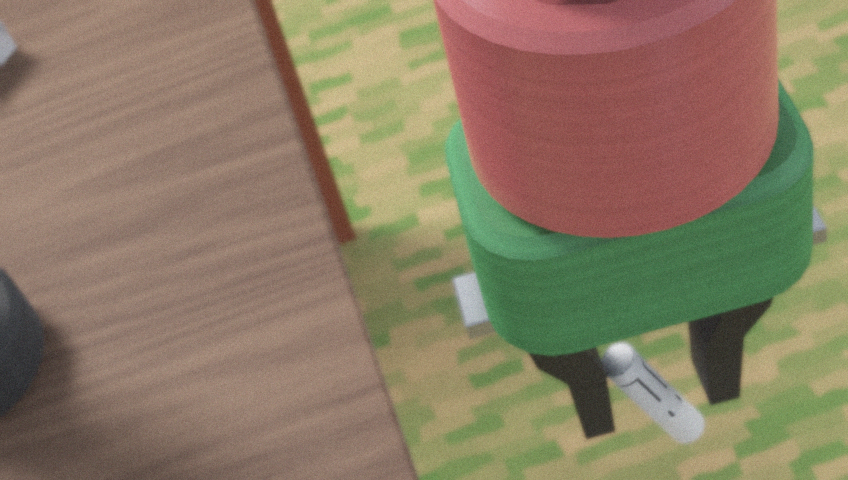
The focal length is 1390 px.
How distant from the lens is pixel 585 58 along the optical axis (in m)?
0.26

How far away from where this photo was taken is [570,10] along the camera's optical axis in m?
0.26

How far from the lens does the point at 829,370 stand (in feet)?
4.71

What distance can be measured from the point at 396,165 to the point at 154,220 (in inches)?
39.58

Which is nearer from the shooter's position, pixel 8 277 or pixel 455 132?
pixel 455 132

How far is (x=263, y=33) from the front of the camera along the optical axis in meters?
0.75

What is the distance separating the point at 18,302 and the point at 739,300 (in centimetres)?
39.7

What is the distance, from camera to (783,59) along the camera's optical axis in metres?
1.68

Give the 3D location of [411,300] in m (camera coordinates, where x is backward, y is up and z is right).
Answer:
(-1.567, -0.068, -0.014)

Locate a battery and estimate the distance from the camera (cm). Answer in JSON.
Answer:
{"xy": [652, 393], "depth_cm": 38.5}

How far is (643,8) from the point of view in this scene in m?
0.26

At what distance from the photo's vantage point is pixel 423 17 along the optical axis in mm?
1813

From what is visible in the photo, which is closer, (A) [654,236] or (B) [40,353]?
(A) [654,236]

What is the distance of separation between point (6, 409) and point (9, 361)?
2.6 cm

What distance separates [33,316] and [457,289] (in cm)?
34.6

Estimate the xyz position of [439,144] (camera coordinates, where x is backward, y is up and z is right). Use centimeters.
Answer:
(-168.8, 11.6, 1.9)

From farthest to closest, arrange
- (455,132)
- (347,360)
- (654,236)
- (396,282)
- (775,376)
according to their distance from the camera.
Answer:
1. (396,282)
2. (775,376)
3. (347,360)
4. (455,132)
5. (654,236)

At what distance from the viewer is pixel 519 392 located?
4.851 feet
